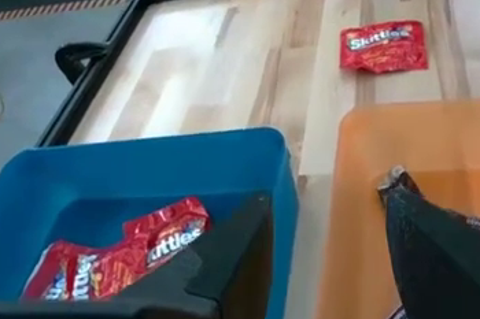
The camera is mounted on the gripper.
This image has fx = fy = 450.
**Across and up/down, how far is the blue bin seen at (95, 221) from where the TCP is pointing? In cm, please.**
Left by 18.6 cm, down by 15.6 cm.

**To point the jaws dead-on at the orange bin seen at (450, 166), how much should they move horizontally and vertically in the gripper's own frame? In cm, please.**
Right by 10.9 cm, down by 8.3 cm.

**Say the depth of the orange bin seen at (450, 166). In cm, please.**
33.2 cm.

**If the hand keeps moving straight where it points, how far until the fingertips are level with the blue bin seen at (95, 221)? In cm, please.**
24.7 cm.

